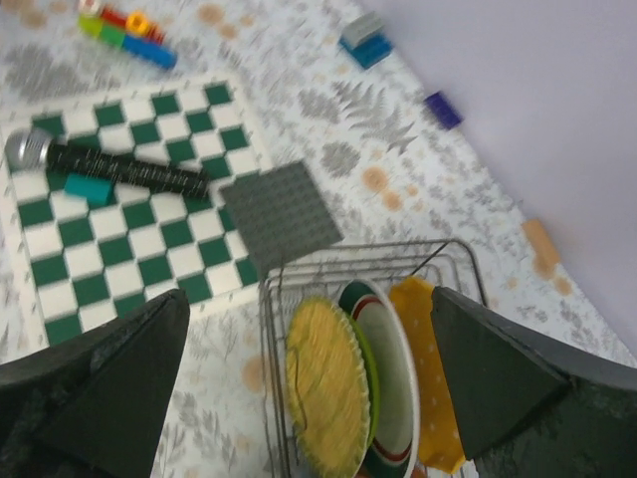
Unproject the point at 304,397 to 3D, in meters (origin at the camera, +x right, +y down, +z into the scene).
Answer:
(-0.016, 0.177, 0.476)

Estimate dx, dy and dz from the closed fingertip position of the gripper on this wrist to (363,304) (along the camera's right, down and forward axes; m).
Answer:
(0.051, 0.050, 0.312)

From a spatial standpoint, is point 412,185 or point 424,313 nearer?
point 424,313

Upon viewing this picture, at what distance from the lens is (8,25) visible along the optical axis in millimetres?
573

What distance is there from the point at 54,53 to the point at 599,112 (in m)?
0.706

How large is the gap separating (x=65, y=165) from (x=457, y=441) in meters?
0.510

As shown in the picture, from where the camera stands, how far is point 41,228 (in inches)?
19.71

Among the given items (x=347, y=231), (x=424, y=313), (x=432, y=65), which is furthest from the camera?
(x=432, y=65)

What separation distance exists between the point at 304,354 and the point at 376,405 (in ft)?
0.377

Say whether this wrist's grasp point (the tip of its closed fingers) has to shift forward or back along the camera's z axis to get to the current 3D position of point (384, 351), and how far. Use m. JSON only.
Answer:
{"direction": "forward", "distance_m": 0.280}

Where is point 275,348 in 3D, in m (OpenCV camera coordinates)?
(-0.053, 0.131, 0.517)

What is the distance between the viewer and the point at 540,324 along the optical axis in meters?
0.625

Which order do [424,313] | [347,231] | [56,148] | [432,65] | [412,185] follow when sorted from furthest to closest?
[432,65] > [412,185] > [347,231] > [56,148] > [424,313]

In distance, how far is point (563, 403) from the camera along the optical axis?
2.81 inches

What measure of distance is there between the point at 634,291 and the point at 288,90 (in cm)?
57.3

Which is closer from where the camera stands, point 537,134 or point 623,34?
point 623,34

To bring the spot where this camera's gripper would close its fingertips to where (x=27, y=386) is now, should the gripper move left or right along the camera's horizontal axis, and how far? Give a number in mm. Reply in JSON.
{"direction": "left", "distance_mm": 42}

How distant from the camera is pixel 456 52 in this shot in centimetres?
64.1

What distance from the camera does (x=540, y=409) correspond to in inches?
3.09

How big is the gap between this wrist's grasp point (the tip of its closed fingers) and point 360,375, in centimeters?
22.9

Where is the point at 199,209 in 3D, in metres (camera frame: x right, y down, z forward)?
(-0.154, -0.038, 0.555)

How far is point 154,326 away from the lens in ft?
0.378

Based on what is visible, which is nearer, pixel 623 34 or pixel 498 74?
pixel 623 34

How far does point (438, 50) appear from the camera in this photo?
66.4 centimetres

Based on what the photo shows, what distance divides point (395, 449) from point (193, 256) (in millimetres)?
317

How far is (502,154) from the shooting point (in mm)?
669

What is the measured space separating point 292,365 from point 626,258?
47.4 centimetres
